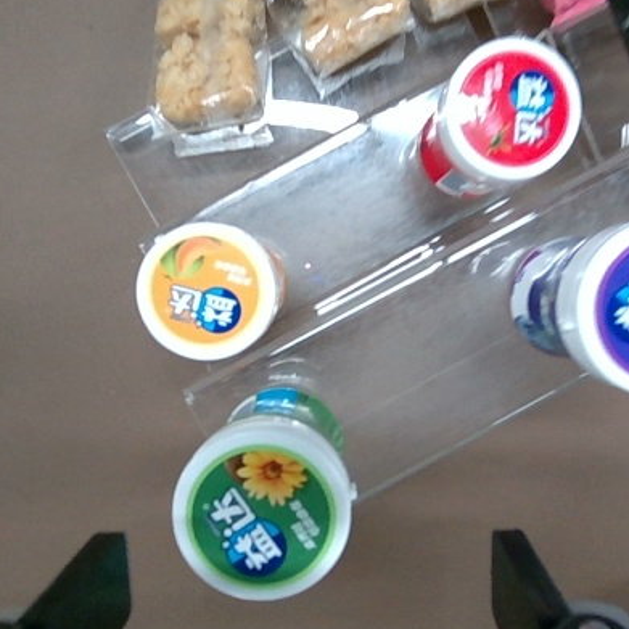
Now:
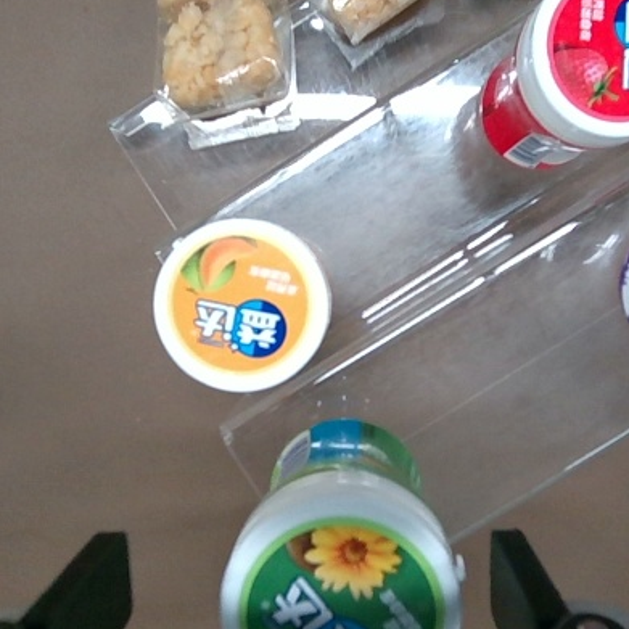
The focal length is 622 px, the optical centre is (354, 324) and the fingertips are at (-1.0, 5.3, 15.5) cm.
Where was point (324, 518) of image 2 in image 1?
[253, 445]
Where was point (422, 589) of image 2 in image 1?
[321, 501]
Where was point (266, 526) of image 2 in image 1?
[210, 449]
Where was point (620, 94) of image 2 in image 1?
[512, 146]
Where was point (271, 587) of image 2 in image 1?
[210, 494]
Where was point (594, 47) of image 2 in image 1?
[493, 109]
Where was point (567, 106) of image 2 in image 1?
[470, 153]
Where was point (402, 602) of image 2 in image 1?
[306, 510]
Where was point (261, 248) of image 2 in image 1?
[225, 247]
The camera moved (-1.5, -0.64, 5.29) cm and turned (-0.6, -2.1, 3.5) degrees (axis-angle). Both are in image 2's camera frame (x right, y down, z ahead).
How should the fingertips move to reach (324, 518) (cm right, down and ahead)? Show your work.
Same point in image 1: (253, 445)
Lens distortion: small
Without the rotation = (253, 445) rotated by (0.6, 2.1, -3.5) degrees = (284, 443)
Parallax in y = 443 − 518 = -75 px
Pixels from centre = 443 − 324 = 119 px
Depth = (focal length × move down − pixels from centre × move ahead) / parallax = (622 × (-0.64) − 119 × 5.29) / (-75) = (-398.08 − 629.51) / (-75) = -1027.59 / (-75) = 13.7 cm
Right of the camera = (x − centre x) × depth / focal length = (324 − 354) × 13.7 / 622 = -0.7 cm
Down from the camera = (y − centre y) × depth / focal length = (518 − 324) × 13.7 / 622 = 4.3 cm
From the fingertips = (right, down, depth) − fingertips = (-0.7, 4.3, 13.7) − (-1.0, 5.3, 15.5) = (0.3, -1.0, -1.8) cm
Between the fingers? maybe
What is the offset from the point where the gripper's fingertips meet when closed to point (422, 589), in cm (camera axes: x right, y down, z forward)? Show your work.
Same point in image 1: (321, 501)
Lens distortion: small
Without the rotation = (321, 501) rotated by (0.6, 2.1, -3.5) degrees = (354, 495)
Parallax in y = 495 − 589 = -94 px
Pixels from centre = 495 − 324 = 171 px
Depth = (focal length × move down − pixels from centre × move ahead) / parallax = (622 × (-0.64) − 171 × 5.29) / (-94) = (-398.08 − 904.59) / (-94) = -1302.67 / (-94) = 13.9 cm
Right of the camera = (x − centre x) × depth / focal length = (422 − 354) × 13.9 / 622 = 1.5 cm
Down from the camera = (y − centre y) × depth / focal length = (589 − 324) × 13.9 / 622 = 5.9 cm
From the fingertips = (right, down, depth) − fingertips = (1.5, 5.9, 13.9) − (-1.0, 5.3, 15.5) = (2.5, 0.6, -1.6) cm
Between the fingers? maybe
